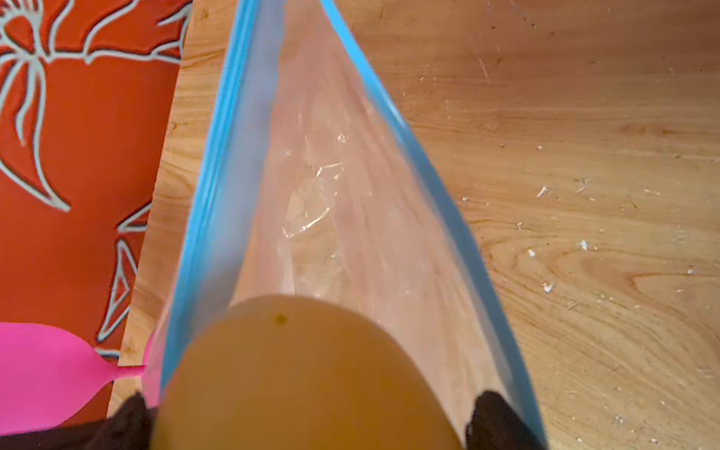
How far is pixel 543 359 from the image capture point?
290 millimetres

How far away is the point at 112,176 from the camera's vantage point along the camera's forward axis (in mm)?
582

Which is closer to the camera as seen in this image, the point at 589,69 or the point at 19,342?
the point at 589,69

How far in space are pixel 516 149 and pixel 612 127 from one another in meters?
0.051

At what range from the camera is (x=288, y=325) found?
0.089 m

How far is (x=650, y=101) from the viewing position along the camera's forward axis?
10.35 inches

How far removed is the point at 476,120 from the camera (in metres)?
0.322

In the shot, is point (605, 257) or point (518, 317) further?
point (518, 317)

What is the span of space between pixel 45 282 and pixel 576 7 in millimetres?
560

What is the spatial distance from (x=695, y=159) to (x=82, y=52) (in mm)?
563

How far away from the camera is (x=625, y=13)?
27.1 centimetres

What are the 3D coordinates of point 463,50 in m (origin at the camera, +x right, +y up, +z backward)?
(0.067, 0.108, -0.331)

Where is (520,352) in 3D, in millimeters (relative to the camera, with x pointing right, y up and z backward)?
(83, -60, -295)

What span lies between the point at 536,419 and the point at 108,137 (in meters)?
0.509

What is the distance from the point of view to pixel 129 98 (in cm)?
57.8

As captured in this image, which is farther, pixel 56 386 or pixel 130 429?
pixel 56 386

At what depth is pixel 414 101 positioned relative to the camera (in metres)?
0.352
